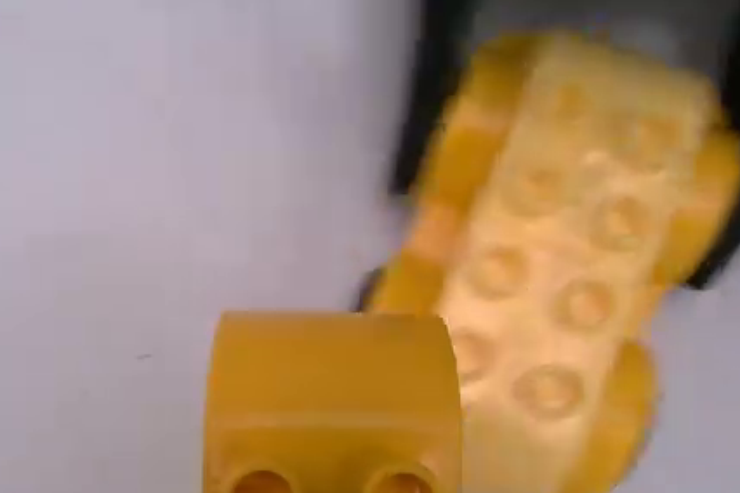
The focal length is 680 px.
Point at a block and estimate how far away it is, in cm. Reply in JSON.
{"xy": [579, 186], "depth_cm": 12.1}
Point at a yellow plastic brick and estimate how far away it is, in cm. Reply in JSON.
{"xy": [332, 426], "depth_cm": 8.4}
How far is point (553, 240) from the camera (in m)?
0.12
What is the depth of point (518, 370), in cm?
11.8
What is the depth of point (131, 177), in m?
0.17
